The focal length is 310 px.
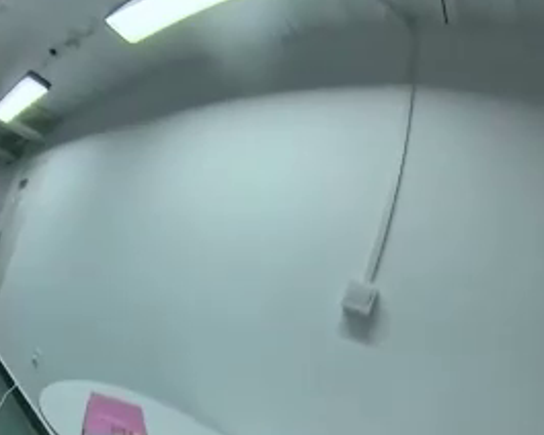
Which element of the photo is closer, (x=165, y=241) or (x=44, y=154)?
(x=165, y=241)

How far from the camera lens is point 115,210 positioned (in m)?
1.663

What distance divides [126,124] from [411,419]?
7.329ft

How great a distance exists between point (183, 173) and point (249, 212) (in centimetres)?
47.7

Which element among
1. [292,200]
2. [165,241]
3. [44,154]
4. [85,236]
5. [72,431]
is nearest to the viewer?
[72,431]

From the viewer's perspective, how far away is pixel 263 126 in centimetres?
145.8

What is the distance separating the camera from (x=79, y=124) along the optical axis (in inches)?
98.16

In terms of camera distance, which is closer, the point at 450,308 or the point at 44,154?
the point at 450,308

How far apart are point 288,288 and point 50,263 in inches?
67.23

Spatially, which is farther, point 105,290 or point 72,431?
point 105,290

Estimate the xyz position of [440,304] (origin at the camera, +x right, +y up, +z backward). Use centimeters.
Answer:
(48.8, -21.6, -87.4)

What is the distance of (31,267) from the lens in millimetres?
1879

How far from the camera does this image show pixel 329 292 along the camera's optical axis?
1005 mm

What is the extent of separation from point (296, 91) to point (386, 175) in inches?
23.81

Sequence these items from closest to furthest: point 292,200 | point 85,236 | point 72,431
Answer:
point 72,431 < point 292,200 < point 85,236

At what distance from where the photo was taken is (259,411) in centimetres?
87.9

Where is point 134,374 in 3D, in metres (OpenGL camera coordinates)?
(-0.564, -0.657, -1.108)

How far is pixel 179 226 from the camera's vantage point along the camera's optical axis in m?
1.390

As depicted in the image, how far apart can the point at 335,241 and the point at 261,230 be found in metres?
0.280

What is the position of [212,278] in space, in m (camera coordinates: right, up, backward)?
(-0.225, -0.231, -1.194)

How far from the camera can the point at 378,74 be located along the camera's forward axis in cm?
134.3

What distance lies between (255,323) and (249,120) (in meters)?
0.943

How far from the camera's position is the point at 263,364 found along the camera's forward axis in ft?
3.141
